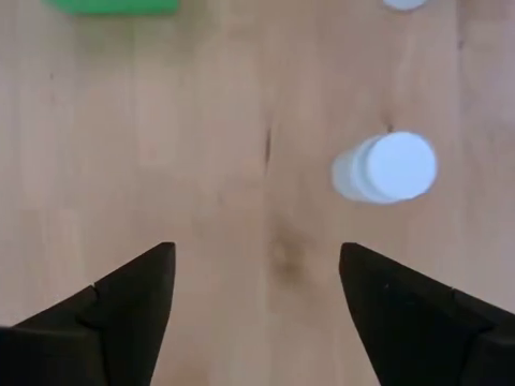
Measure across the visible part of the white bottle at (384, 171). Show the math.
Real size ~ 3.8 cm
Edge pixels: (377, 136), (391, 203)
Size in pixels = sqrt((391 - 377)**2 + (203 - 136)**2) = 68 px
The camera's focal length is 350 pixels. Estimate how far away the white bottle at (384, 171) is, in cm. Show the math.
Depth = focal length * real size / size in pixels = 350 * 3.8 / 68 = 19.6 cm
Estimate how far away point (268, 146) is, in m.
0.26
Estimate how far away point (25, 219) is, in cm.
27.5
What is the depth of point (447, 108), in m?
0.25
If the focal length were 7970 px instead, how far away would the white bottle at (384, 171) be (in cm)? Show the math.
Depth = focal length * real size / size in pixels = 7970 * 3.8 / 68 = 445.4 cm
